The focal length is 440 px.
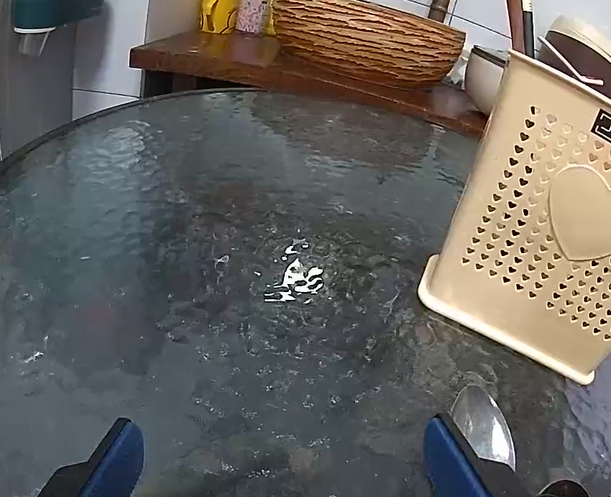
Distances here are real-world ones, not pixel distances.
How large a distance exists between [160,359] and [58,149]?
25.1cm

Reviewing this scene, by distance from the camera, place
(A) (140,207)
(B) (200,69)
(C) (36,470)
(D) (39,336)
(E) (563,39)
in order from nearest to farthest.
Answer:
(C) (36,470) → (D) (39,336) → (A) (140,207) → (B) (200,69) → (E) (563,39)

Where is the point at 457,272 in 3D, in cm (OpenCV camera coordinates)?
(8.8, 1.3, 24.4)

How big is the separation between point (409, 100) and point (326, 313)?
1.935ft

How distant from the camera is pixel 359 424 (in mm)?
183

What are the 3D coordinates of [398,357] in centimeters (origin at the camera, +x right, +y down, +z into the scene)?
(4.9, 5.6, 22.2)

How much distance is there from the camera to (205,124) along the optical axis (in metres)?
0.429

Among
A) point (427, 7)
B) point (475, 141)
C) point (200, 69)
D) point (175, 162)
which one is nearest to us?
point (175, 162)

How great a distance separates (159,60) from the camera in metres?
0.709

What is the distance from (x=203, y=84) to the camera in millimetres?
751

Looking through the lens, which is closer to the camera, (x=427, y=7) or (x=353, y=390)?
(x=353, y=390)

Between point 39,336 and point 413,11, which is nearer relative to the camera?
point 39,336

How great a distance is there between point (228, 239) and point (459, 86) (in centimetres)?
93.1

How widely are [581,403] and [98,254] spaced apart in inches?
12.04

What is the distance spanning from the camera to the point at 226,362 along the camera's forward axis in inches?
7.70

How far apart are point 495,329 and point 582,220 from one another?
0.290 feet

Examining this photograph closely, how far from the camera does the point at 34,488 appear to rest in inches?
4.80

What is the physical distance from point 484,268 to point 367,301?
0.233 ft

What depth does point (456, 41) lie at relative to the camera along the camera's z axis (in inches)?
28.59

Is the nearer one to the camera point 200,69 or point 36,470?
point 36,470

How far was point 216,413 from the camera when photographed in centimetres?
17.2

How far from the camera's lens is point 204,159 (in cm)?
36.4

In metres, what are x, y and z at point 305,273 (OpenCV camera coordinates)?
(0.000, 0.015, 0.263)
